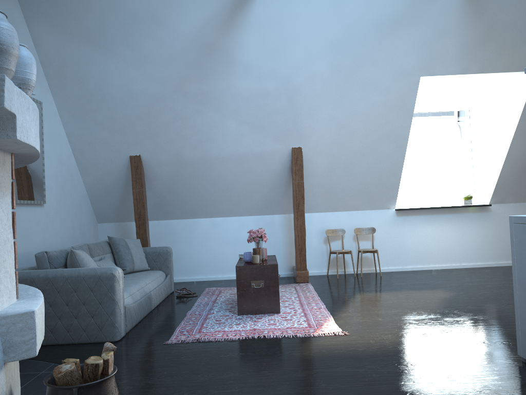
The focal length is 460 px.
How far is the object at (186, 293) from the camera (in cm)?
569.5
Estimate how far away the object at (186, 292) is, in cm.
585.2
